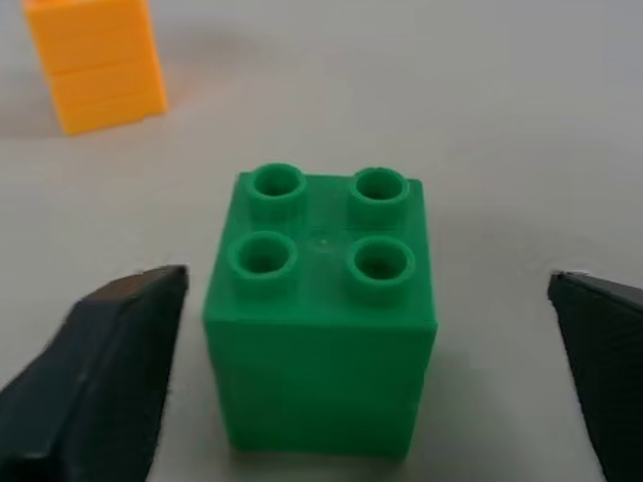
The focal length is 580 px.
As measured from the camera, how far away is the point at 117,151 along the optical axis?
0.174 m

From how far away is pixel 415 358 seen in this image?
0.085m

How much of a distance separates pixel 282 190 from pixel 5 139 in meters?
0.127

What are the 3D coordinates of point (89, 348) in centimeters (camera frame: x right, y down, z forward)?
(-2.8, 1.3, 6.9)

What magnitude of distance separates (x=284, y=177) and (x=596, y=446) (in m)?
0.064

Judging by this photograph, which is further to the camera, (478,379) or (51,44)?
(51,44)

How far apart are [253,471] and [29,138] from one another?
13.4cm

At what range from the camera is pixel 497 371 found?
10.7cm

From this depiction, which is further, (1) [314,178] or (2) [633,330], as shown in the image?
(1) [314,178]

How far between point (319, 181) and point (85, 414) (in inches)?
2.15

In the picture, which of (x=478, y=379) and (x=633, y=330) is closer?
(x=633, y=330)

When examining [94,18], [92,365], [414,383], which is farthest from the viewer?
[94,18]

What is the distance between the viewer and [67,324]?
0.074 meters

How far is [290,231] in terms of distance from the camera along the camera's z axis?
92 millimetres

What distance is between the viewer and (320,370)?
8.8 cm

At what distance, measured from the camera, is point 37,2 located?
161mm

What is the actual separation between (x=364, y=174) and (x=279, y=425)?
45 mm

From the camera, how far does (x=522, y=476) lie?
9.4 cm

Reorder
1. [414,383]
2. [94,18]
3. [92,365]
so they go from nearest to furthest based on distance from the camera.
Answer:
[92,365] < [414,383] < [94,18]

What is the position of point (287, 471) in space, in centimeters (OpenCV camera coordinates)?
(-0.6, 4.1, 10.1)

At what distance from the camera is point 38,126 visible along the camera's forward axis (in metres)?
0.186

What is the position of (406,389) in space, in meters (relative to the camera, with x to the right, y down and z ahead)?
(0.013, 0.023, 0.090)
